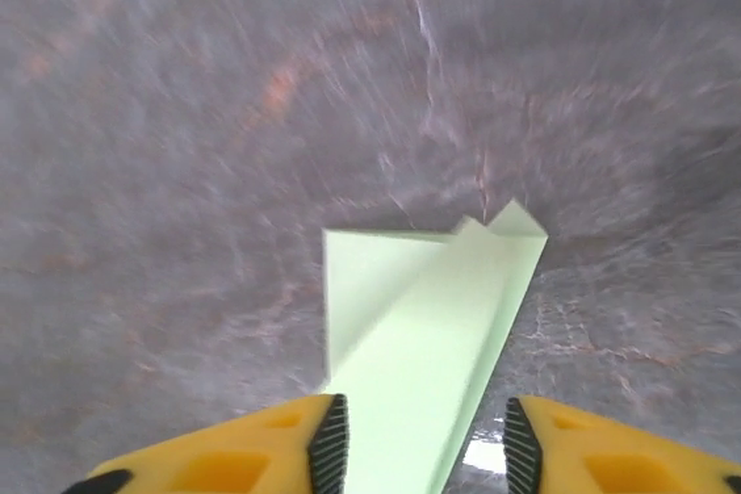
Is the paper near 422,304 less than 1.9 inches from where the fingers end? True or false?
False.
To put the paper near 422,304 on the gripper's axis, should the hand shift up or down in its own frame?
Down.
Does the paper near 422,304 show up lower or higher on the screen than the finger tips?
Higher.
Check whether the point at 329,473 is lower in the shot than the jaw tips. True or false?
True.
